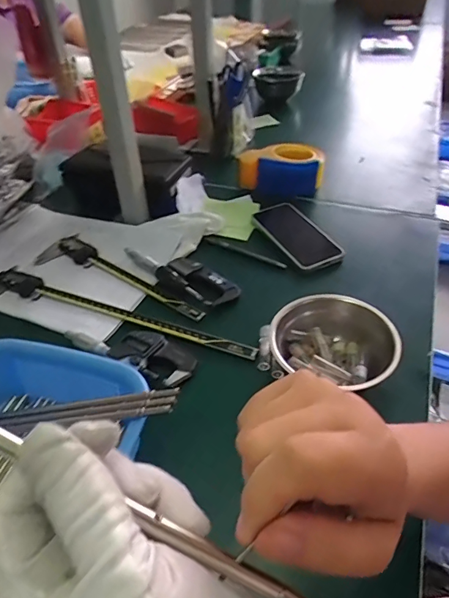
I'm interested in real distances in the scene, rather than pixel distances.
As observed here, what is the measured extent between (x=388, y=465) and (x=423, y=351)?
360 mm

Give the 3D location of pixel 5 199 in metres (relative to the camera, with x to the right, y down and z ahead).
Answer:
(-0.330, -0.151, 0.666)

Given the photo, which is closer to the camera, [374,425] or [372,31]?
[374,425]

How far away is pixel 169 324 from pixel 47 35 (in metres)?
0.621

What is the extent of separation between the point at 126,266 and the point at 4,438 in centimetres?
47.7

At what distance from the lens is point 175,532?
16.0 cm

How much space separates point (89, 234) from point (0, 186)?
6.02 inches

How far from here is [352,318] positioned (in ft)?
1.593

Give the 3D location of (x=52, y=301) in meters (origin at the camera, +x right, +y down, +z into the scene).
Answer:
(-0.221, 0.003, 0.568)

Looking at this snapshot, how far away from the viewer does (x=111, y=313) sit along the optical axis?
0.549m

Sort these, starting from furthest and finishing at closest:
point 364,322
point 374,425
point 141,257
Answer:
1. point 141,257
2. point 364,322
3. point 374,425

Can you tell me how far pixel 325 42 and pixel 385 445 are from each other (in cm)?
186.3

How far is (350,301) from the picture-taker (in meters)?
0.486

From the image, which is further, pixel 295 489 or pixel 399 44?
pixel 399 44

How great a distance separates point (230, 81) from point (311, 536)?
0.743 m

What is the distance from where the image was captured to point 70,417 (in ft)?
1.253

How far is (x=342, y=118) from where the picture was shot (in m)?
2.140

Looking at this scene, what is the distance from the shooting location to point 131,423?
362 millimetres

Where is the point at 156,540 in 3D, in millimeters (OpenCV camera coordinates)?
(-24, 86, 157)

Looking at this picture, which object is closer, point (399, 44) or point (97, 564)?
point (97, 564)

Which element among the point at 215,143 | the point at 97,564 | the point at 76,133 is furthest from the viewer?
the point at 215,143

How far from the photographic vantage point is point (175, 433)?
45.0 centimetres

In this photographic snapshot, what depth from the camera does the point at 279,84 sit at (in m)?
0.945
